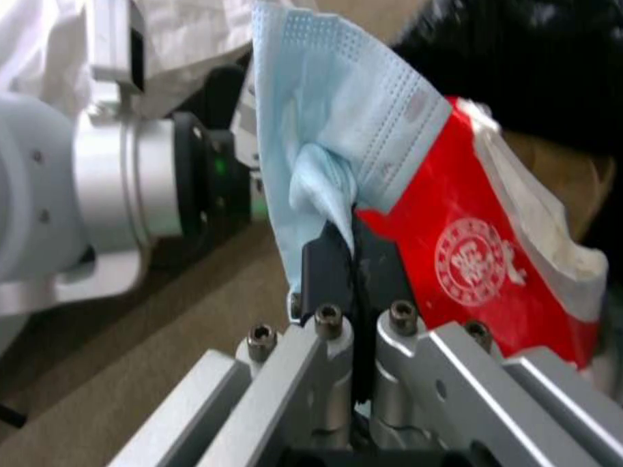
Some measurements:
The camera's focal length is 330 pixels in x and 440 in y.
Which of these is closer to the viewer: the pale blue face mask at pixel <341, 131> or pixel <194, 58>? Answer in a sentence. -> The pale blue face mask at pixel <341, 131> is in front.
Which of these is closer to the viewer: pixel <488, 138> or pixel <306, 27>? Tell me briefly. -> Pixel <306, 27> is in front.
Which of these is closer to the viewer: pixel <145, 353> or pixel <418, 144>? Tell me briefly. -> Pixel <418, 144> is in front.
